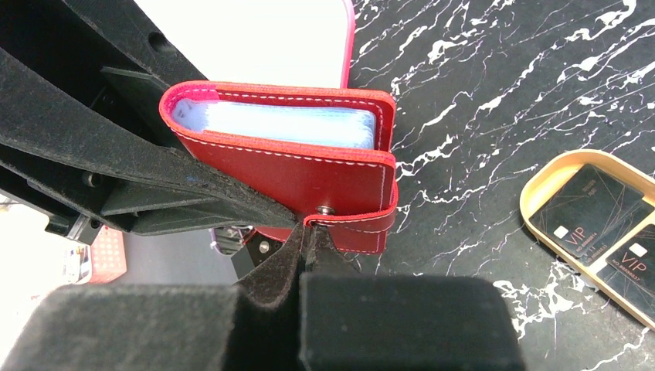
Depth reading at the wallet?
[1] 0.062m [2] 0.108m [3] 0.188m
2
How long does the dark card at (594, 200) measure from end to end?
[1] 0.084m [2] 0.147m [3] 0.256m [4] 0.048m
1
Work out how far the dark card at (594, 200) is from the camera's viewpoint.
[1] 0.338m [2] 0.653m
1
